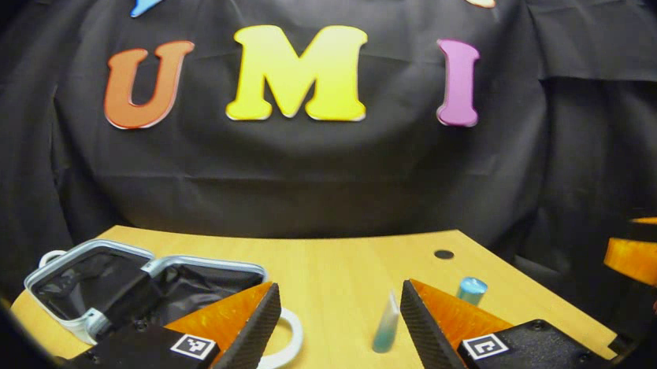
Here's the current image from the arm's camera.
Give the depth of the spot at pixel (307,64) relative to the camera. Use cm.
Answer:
Approximately 58.9 cm.
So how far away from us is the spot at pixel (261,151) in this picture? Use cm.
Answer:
Approximately 63.8 cm.
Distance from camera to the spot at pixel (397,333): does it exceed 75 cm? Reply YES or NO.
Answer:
NO.
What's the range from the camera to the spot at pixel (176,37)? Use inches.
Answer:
Approximately 21.2 in.
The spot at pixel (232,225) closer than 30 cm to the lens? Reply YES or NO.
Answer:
NO.
